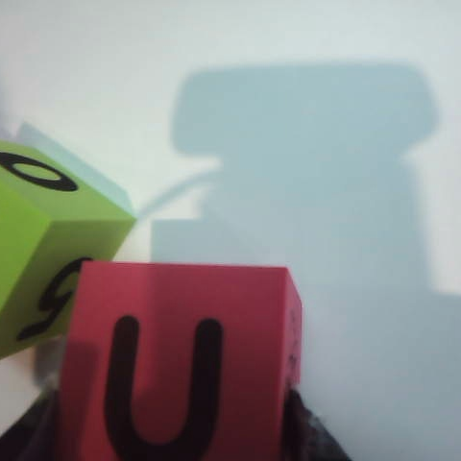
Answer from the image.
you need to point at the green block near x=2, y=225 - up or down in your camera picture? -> Up.
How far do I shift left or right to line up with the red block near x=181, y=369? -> Right by 0.2 centimetres.
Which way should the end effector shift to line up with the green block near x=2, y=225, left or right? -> Left.
